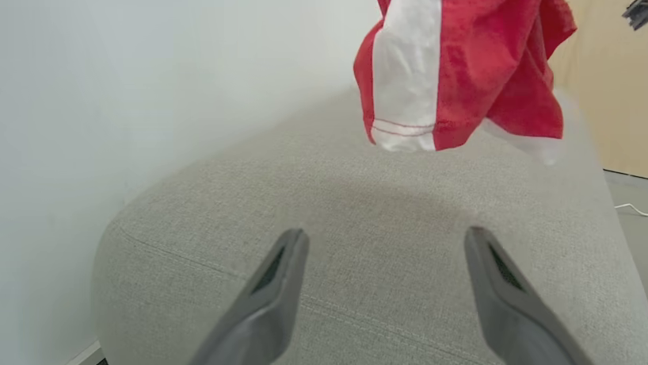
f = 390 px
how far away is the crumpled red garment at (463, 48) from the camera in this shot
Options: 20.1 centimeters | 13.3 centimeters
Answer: 20.1 centimeters
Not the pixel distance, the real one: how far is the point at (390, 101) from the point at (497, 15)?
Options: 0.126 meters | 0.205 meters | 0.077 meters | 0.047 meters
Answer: 0.077 meters
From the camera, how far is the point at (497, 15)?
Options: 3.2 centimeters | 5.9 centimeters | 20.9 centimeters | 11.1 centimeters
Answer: 20.9 centimeters
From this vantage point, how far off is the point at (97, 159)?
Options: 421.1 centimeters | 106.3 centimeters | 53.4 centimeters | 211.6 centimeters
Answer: 53.4 centimeters
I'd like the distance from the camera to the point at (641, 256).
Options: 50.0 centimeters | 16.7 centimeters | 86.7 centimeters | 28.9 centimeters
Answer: 86.7 centimeters
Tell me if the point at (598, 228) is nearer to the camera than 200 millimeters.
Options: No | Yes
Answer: No
